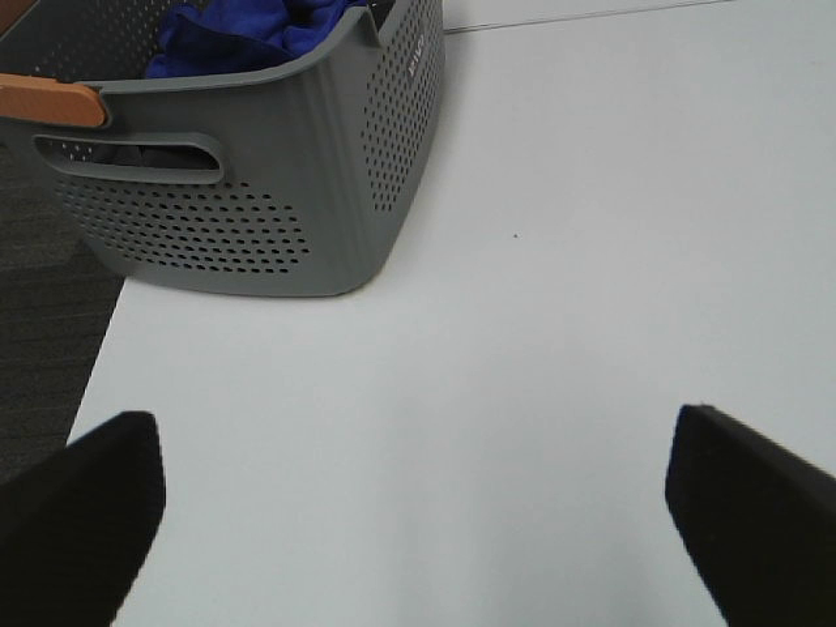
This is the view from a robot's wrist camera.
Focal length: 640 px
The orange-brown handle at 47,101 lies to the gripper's left.
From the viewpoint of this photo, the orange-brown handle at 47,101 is 342mm away.
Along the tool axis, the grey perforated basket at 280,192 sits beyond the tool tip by 278mm.
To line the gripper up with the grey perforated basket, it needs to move 77mm to the left.
